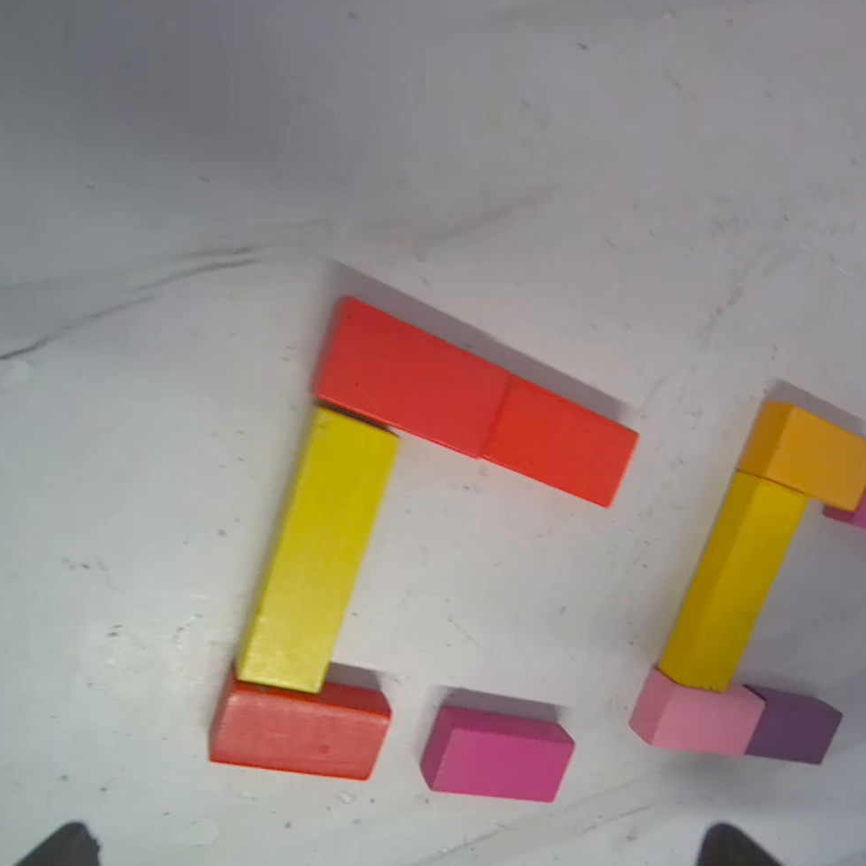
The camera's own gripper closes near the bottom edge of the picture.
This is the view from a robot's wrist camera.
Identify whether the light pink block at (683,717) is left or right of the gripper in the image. right
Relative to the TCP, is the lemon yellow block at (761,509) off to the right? yep
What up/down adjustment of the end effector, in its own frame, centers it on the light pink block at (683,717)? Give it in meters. down by 0.11 meters
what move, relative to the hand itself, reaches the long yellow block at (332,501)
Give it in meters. left by 0.02 meters, then up by 0.00 meters, then forward by 0.11 meters
